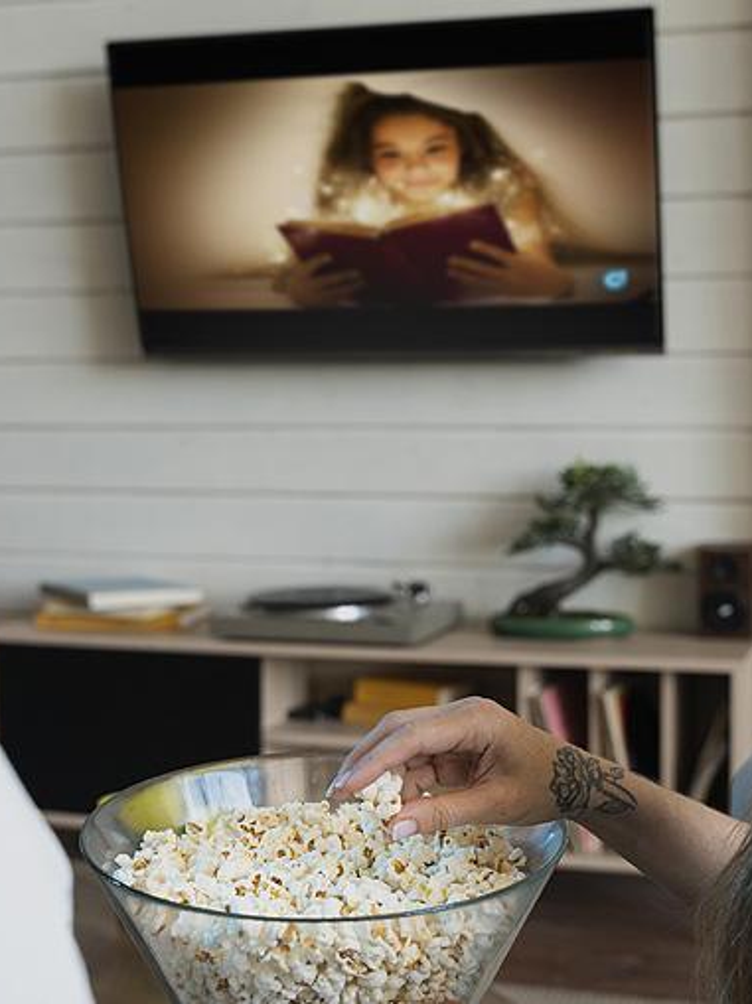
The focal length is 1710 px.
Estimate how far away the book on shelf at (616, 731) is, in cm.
352.5
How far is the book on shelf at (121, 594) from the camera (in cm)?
393.2
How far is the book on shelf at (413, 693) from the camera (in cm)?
376.2
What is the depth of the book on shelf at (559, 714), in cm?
363.7
